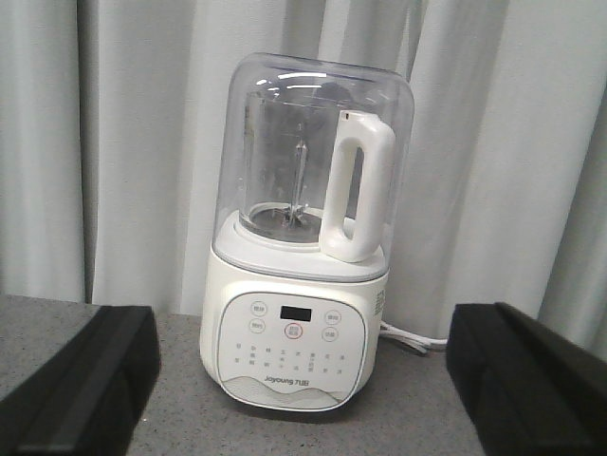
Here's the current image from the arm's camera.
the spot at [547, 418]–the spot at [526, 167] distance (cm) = 62
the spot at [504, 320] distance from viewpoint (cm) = 10
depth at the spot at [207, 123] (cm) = 60
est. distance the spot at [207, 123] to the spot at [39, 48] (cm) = 21
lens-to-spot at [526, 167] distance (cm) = 63
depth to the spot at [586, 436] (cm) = 7
